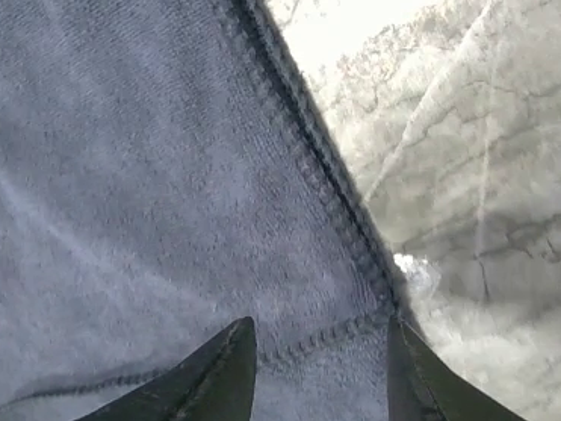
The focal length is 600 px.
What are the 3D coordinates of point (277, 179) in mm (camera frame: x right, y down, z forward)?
(-1, -9, 170)

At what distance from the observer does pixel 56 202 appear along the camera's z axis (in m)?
0.215

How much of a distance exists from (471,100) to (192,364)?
0.278 ft

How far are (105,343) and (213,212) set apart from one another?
82 millimetres

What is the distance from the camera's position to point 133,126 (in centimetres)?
18.9

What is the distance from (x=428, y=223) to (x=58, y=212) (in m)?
0.133

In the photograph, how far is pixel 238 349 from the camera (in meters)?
0.125

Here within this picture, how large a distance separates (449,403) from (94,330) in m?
0.172

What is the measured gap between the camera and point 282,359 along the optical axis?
0.192m

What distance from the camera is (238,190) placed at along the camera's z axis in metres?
0.177

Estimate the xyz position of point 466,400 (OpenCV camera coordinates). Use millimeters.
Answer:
(29, 30, 90)

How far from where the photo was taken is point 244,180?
17.5cm

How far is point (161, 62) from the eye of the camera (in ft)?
0.582

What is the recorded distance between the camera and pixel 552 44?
12.4 cm

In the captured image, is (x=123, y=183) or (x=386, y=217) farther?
(x=123, y=183)

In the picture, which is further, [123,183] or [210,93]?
[123,183]

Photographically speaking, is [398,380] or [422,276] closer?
[398,380]

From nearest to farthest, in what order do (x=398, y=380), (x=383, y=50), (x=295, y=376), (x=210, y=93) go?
(x=398, y=380) < (x=383, y=50) < (x=210, y=93) < (x=295, y=376)

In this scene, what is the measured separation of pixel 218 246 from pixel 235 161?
2.9 cm

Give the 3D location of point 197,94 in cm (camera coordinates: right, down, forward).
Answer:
(-2.3, -3.2, 17.4)

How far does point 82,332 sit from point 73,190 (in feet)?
0.195

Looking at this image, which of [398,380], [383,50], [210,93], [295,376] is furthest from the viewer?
[295,376]

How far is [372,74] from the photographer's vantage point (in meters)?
0.147
